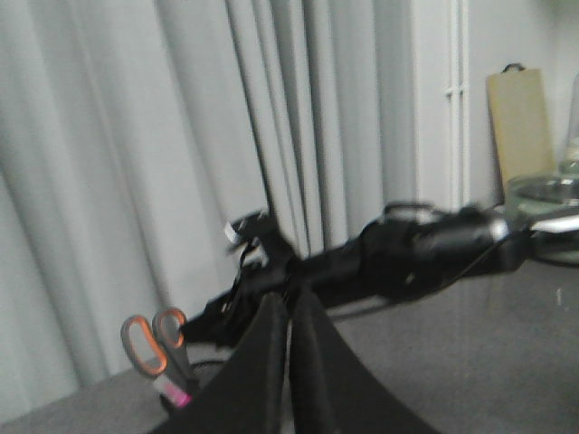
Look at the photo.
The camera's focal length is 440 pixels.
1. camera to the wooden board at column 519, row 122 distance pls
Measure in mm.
The depth of the wooden board at column 519, row 122 is 1212 mm.
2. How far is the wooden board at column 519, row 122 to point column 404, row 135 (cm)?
Point column 404, row 135 lies at a distance from the wooden board at column 519, row 122 of about 42.8 cm.
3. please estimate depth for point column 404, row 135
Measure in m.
From the lens, point column 404, row 135 is about 0.994 m away.
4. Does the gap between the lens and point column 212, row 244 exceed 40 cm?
Yes.
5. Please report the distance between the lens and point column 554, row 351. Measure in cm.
Along the camera's viewing axis, point column 554, row 351 is 63.4 cm out.
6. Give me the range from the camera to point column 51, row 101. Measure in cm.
Point column 51, row 101 appears at a camera distance of 56.1 cm.
